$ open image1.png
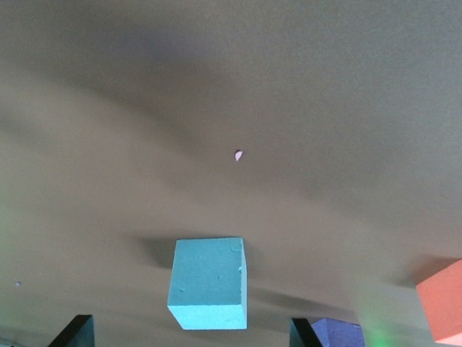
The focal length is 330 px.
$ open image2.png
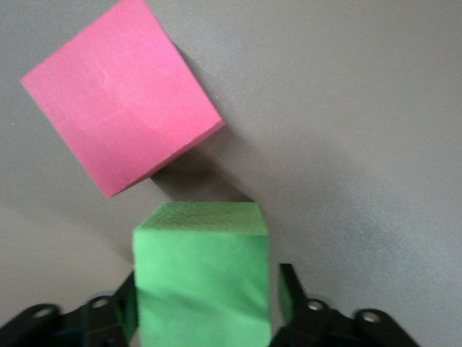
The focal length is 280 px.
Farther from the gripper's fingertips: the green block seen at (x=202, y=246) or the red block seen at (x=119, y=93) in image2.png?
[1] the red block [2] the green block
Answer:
[1] the red block
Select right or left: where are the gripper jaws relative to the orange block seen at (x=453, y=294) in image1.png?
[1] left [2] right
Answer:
[1] left
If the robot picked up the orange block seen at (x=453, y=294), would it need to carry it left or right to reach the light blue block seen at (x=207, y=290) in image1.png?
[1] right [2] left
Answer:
[2] left
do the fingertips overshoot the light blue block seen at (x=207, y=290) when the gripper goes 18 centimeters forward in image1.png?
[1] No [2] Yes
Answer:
[2] Yes
